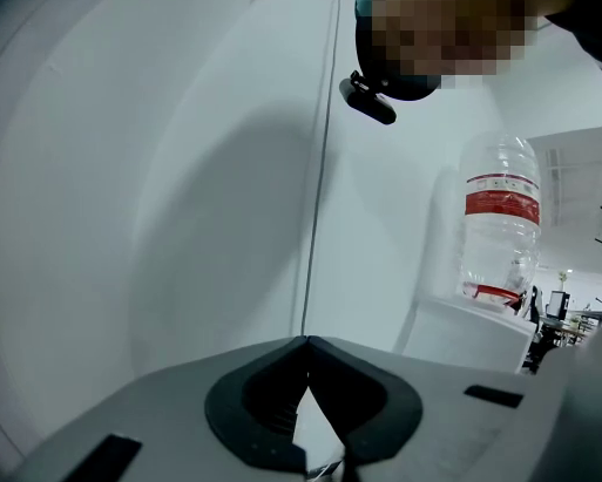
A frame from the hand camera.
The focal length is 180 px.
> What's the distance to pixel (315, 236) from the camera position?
30.1 cm
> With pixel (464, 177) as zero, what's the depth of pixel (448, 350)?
-9.6 cm
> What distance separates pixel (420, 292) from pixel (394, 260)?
14.7 cm
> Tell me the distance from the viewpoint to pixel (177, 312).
23.5 cm
